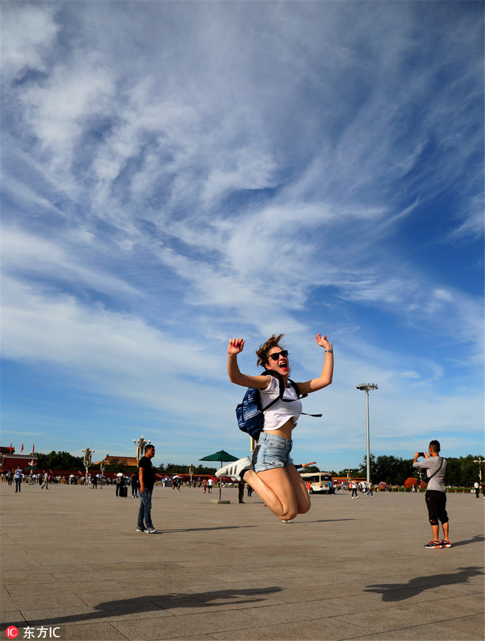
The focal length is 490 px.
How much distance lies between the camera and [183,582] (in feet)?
22.7

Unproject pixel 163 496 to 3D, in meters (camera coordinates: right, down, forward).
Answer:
(-6.01, 13.30, 37.19)

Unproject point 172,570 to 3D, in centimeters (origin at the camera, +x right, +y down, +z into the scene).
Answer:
(-110, 391, 768)

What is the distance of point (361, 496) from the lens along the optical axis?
4928cm

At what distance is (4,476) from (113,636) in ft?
274

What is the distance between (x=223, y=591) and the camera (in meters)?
6.46

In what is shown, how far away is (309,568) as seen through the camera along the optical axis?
8.30 m

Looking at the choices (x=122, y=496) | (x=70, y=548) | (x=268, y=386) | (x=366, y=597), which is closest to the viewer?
(x=268, y=386)

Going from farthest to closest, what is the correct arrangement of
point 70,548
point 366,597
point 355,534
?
point 355,534 > point 70,548 > point 366,597

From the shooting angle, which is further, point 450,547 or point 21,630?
point 450,547

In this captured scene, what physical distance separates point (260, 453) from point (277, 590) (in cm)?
324

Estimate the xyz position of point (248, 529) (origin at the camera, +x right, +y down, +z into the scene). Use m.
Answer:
(0.17, 6.14, 14.47)

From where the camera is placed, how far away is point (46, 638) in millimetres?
4535

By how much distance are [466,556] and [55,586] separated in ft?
26.5

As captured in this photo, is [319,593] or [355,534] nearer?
[319,593]

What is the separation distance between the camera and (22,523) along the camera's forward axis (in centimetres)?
1348

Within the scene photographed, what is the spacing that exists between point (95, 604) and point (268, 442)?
308cm

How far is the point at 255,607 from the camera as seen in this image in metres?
5.79

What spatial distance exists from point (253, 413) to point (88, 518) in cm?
1349

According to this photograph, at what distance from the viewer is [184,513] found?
20.3m

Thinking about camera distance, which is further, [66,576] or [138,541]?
[138,541]

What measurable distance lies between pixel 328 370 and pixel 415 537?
10550 millimetres

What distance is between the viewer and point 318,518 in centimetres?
1902
